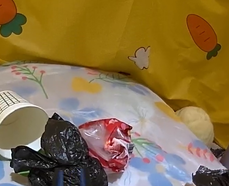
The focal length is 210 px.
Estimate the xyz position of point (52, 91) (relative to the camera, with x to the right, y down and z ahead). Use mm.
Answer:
(-110, -3, 363)

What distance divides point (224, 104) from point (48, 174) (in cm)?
66.8

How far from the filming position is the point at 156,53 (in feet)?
1.677

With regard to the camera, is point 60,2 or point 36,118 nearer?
point 36,118

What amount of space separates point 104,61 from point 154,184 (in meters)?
0.298

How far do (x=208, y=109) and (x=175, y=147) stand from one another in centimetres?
42.1

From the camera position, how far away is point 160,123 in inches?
15.06

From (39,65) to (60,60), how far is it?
5.1 cm

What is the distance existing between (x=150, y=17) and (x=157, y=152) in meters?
0.282

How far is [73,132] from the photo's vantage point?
0.180 meters

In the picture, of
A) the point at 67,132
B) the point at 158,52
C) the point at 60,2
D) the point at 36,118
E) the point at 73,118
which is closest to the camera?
the point at 67,132

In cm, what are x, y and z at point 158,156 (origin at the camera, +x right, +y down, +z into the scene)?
(6.8, 9.1, 29.7)

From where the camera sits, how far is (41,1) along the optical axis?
0.389 metres

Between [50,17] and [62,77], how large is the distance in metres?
0.131

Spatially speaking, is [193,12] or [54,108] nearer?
[54,108]

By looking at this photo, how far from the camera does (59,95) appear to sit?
364 millimetres

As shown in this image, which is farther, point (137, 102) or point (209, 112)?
point (209, 112)

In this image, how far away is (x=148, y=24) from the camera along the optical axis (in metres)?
0.437

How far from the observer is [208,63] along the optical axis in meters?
0.624

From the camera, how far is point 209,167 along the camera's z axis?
317 mm

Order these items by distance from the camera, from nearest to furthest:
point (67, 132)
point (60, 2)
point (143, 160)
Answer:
point (67, 132) → point (143, 160) → point (60, 2)

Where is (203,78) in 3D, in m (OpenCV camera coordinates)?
(0.297, -0.054, 0.648)

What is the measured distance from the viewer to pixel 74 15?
1.300ft
